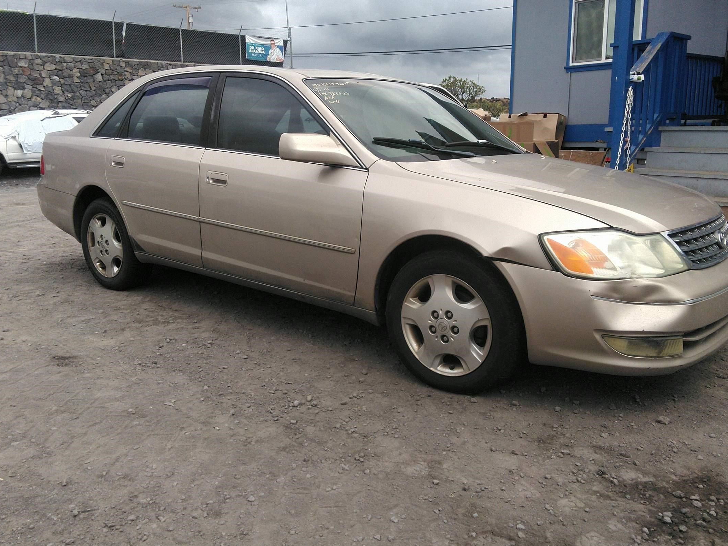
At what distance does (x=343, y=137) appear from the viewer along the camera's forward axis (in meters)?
3.81

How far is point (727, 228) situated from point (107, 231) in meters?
4.26

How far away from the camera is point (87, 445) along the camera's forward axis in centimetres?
296

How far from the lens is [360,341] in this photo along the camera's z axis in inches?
169

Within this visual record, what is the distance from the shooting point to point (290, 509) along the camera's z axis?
8.20ft

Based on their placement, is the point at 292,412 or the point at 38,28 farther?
the point at 38,28

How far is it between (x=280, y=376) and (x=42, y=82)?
21.9 m

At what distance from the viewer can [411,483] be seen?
2673mm

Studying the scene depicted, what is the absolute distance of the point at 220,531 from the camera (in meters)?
2.37

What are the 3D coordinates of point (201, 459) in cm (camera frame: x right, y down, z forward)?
(-68, 78, 285)

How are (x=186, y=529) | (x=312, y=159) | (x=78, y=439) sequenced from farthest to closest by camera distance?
(x=312, y=159) > (x=78, y=439) > (x=186, y=529)

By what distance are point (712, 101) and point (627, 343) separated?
8.00 m

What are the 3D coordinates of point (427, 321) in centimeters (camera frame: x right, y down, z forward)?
(32, 24, 344)

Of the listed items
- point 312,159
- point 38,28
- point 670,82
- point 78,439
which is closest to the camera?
point 78,439

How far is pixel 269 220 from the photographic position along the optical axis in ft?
13.2

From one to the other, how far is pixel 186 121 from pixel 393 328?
2171 millimetres

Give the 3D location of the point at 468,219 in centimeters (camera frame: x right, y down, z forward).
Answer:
(50, -26, 327)

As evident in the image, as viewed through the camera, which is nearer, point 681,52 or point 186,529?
point 186,529

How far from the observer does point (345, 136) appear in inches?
150

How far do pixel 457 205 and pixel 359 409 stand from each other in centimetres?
111

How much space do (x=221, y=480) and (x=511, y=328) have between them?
1.46m

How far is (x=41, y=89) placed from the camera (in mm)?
22013

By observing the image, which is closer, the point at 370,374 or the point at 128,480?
the point at 128,480
